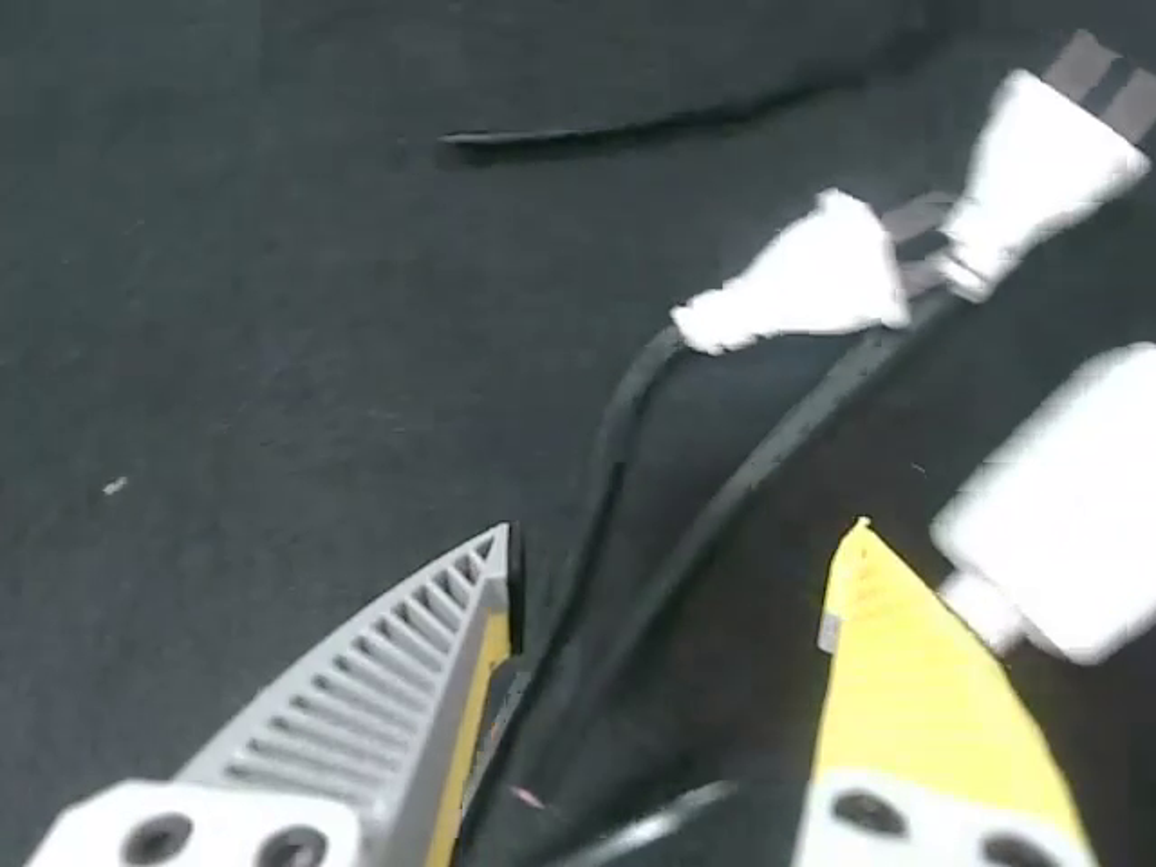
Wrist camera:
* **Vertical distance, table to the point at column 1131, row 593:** 1.5 cm
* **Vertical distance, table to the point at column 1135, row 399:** 1.9 cm
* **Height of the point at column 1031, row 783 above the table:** 8.7 cm
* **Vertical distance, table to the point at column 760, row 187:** 0.0 cm
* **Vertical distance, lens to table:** 17.1 cm
